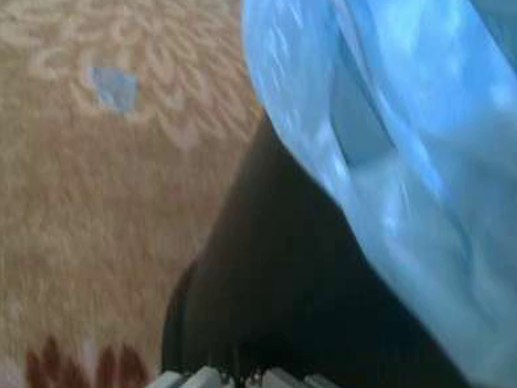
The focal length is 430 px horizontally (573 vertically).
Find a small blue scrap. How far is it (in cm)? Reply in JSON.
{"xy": [116, 86], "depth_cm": 45.1}
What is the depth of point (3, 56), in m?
0.40
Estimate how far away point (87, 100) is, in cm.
42.1
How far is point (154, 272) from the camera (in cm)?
34.6
